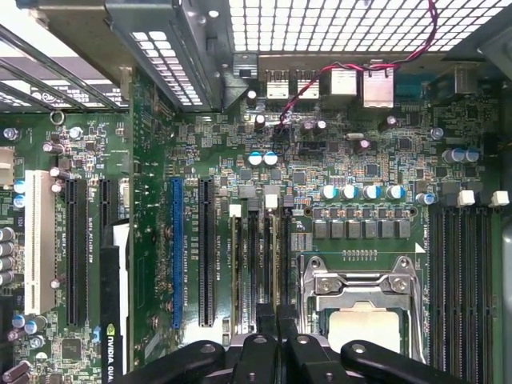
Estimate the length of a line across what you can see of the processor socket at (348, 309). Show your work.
Physical span: about 7.7 cm
Endpoints: (301, 309), (422, 309)
Span in pixels = 422 - 301 = 121 px
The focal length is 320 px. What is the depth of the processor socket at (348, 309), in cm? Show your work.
Depth = focal length * physical span / span in pixels = 320 * 7.7 / 121 = 20.4 cm
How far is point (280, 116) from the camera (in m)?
0.179
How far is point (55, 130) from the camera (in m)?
0.201
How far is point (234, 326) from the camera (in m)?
0.190
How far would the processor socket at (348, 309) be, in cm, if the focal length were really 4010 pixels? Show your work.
Depth = focal length * physical span / span in pixels = 4010 * 7.7 / 121 = 255.2 cm
